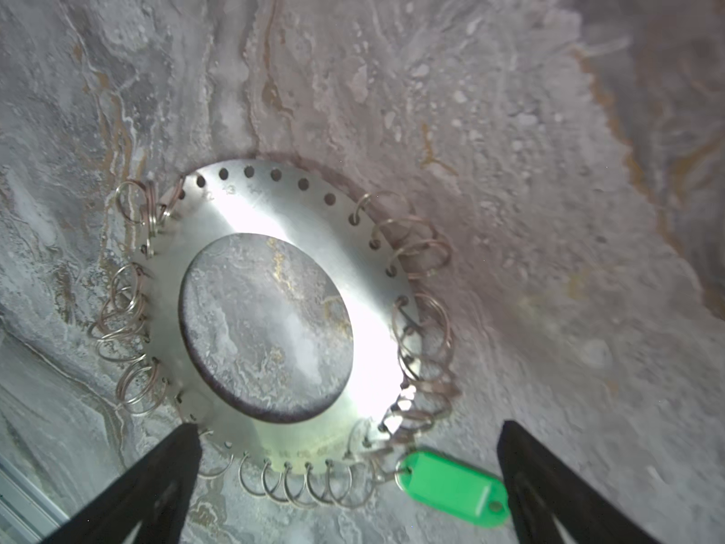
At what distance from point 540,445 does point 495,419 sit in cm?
5.4

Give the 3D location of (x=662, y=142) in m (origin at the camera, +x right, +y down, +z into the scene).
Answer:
(0.091, -0.037, 0.098)

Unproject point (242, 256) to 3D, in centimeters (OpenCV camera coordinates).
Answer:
(-5.3, -0.7, 13.2)

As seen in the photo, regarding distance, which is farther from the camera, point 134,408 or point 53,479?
point 53,479

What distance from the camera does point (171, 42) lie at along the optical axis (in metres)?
0.114

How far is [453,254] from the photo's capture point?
0.117 m

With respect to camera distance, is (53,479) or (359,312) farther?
(53,479)

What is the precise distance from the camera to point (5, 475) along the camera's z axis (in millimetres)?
211

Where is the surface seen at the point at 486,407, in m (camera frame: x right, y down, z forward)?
(0.051, 0.052, 0.131)

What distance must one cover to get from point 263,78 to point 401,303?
0.097 meters

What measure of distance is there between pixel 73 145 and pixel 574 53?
0.661 feet

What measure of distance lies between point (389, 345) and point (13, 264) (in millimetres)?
207

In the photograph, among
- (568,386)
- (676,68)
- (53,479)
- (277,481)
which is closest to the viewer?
(676,68)

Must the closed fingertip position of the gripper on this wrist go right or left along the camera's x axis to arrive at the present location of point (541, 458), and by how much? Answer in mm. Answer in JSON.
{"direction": "right", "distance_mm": 49}

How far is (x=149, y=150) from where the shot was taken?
127 millimetres

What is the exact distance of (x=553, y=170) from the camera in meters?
0.105

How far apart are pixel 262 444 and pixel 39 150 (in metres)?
0.173

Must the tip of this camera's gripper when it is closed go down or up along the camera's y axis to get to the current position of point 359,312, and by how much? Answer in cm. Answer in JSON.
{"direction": "up", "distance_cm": 3.2}

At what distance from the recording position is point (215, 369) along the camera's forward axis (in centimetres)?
15.1

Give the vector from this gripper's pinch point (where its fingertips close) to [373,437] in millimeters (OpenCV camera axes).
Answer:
(11, 24, 49)

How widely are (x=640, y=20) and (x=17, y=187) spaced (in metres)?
0.261

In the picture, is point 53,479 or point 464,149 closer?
point 464,149

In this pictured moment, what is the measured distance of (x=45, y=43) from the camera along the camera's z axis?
12.2 cm

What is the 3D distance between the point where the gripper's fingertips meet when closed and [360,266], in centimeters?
5.8

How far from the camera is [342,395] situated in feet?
0.464

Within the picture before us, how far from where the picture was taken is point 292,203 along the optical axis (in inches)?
4.53

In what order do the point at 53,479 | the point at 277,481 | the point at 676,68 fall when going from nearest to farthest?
the point at 676,68 → the point at 277,481 → the point at 53,479
